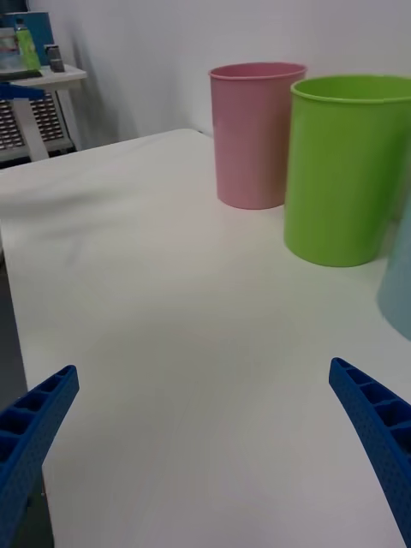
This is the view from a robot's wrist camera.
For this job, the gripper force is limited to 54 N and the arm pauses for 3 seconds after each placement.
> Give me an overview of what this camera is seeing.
Two blue gripper fingers reach in over a mostly empty white table. A pink bin, a green bin and part of a light blue one stand along the right side near a pale wall. In the background at the upper left is another surface with a green bottle and a few other items on it.
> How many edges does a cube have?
A cube has 12 edges.
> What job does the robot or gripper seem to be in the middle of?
It may be about to handle or sort things using the colored bins, but no action is clearly under way.
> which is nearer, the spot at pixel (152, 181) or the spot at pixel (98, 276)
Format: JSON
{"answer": "spot at pixel (98, 276)"}
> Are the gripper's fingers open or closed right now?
The gripper is open, with its two fingers spread well apart.
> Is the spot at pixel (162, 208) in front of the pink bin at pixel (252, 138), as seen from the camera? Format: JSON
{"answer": false}
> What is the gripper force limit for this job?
The gripper force is limited to 54 N.
